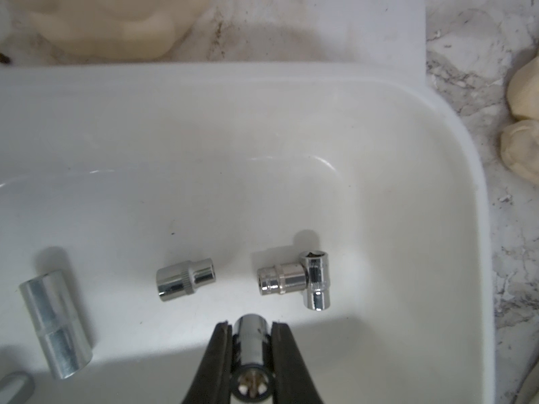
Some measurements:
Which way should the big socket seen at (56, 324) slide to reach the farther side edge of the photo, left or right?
right

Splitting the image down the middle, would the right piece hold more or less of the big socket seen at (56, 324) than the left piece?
less

